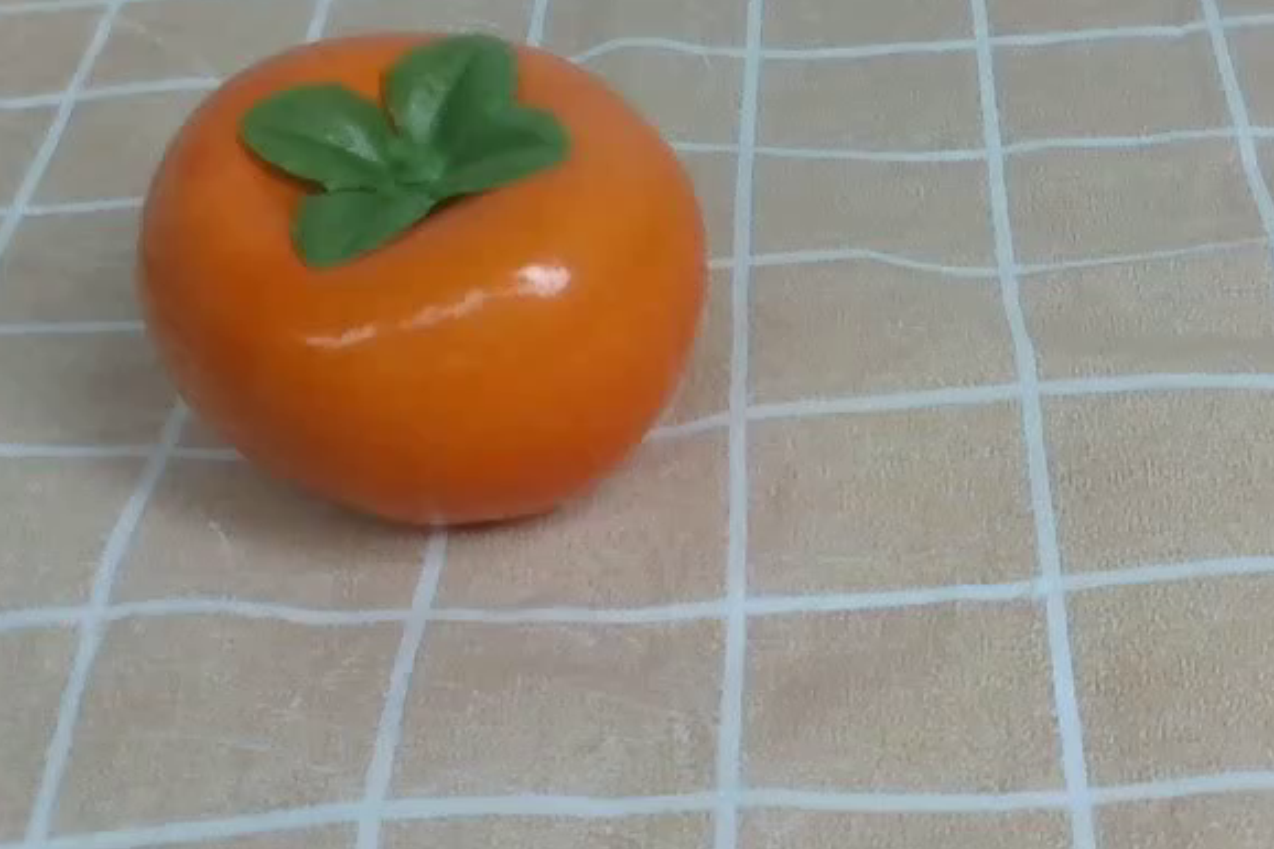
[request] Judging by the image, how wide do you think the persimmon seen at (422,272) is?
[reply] 8.3 centimeters
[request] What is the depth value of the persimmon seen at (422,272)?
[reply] 28.0 centimeters
